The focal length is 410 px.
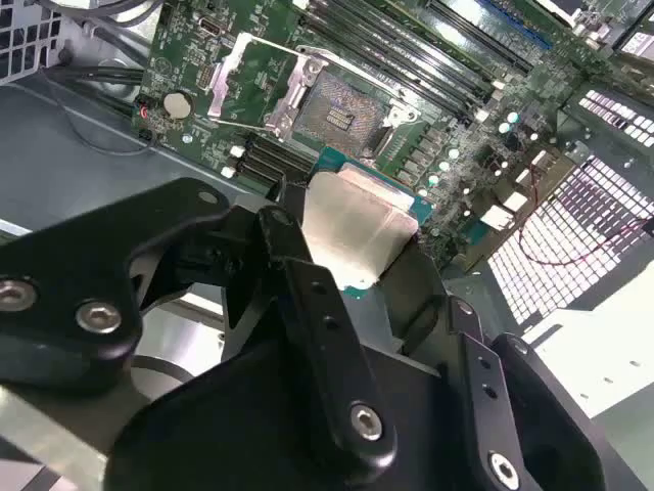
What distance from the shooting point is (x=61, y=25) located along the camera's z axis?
0.940 ft

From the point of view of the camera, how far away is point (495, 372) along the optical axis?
0.09m

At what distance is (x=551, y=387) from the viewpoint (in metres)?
0.10

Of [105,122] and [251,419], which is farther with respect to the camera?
[105,122]

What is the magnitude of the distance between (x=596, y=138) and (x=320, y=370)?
1.015 ft

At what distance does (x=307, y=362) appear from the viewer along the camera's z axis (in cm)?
6.9

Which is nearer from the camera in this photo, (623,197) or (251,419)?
(251,419)

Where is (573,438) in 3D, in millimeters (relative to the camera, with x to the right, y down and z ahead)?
(54, 42, 86)

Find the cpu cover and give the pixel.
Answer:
(218, 87)

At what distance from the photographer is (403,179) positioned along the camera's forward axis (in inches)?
13.27

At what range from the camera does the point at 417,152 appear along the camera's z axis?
0.32 meters

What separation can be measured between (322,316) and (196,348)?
363mm

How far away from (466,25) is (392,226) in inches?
8.03

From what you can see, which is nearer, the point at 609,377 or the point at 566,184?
the point at 566,184

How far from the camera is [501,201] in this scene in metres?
0.33

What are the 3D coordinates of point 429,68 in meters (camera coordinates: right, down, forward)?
(0.075, -0.126, 0.289)

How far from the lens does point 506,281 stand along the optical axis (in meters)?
0.31

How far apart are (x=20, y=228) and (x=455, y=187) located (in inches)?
11.94
